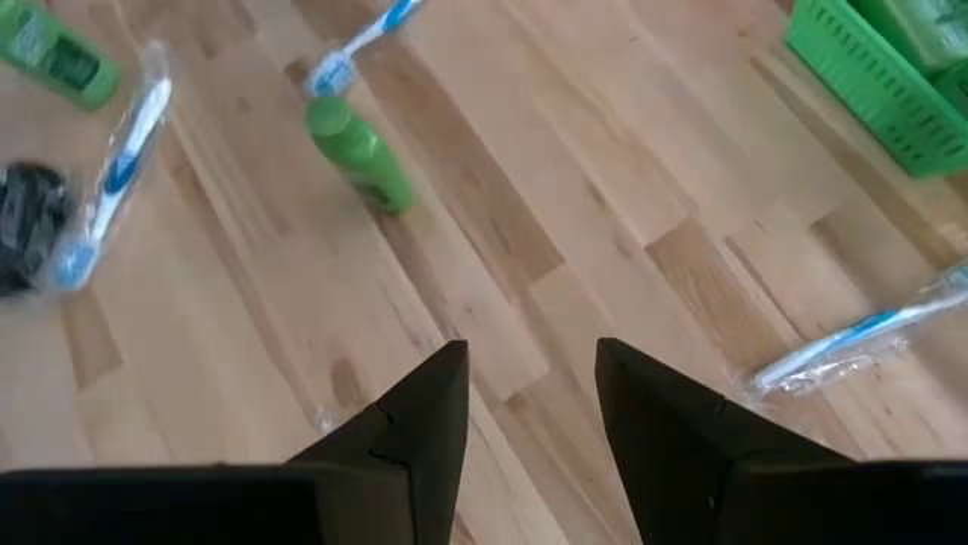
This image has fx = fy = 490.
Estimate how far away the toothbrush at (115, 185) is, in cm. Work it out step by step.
Real size ≈ 15.9 cm
Edges: (61, 288), (171, 83)
Apparent size = √((171 - 61)² + (288 - 83)²) = 233 px
Depth = focal length × real size / apparent size = 490 × 15.9 / 233 = 33.4 cm
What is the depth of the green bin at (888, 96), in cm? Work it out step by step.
Real size ≈ 4.2 cm
Edges: (855, 112), (906, 61)
Apparent size = √((906 - 855)² + (112 - 61)²) = 72 px
Depth = focal length × real size / apparent size = 490 × 4.2 / 72 = 28.6 cm
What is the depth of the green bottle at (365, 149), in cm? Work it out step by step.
Real size ≈ 2.6 cm
Edges: (343, 170), (380, 136)
Apparent size = √((380 - 343)² + (170 - 136)²) = 50 px
Depth = focal length × real size / apparent size = 490 × 2.6 / 50 = 25.5 cm
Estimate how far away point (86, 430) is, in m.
0.300
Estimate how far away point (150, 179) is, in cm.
33.7
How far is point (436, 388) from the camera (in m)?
0.079
